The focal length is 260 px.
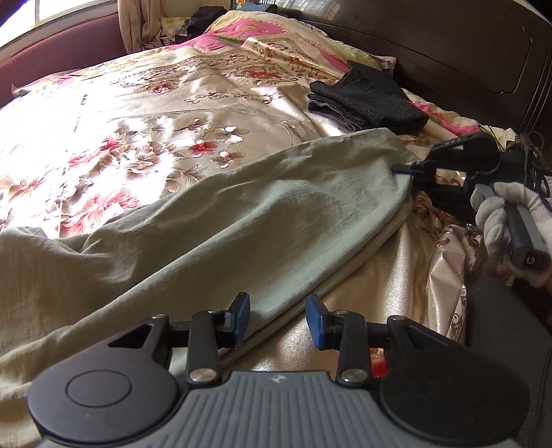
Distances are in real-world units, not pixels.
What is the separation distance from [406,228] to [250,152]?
8.27 inches

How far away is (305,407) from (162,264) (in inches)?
6.21

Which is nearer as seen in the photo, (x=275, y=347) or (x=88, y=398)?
(x=88, y=398)

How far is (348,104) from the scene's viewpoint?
40.4 centimetres

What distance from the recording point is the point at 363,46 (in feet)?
2.52

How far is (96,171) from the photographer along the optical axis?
270 mm

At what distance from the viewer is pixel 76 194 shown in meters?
0.24

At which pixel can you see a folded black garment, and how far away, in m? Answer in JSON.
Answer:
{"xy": [366, 100], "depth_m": 0.442}

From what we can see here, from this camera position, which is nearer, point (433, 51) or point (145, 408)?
point (145, 408)

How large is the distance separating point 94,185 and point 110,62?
0.91 m

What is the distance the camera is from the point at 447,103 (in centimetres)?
63.4

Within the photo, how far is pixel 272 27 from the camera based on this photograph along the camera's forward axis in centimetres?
70.0

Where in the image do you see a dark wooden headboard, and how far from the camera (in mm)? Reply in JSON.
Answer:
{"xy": [449, 52], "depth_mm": 529}

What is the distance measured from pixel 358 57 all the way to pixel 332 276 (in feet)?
2.72

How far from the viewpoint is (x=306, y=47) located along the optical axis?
636 mm

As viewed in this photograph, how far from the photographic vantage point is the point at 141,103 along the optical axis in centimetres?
42.3

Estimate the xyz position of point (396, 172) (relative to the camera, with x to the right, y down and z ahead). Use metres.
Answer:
(0.149, -0.085, 0.292)

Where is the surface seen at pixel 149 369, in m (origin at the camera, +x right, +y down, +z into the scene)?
(-0.035, 0.035, 0.057)

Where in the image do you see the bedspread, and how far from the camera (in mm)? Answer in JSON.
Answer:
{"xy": [173, 114], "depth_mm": 391}

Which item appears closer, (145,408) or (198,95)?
(145,408)
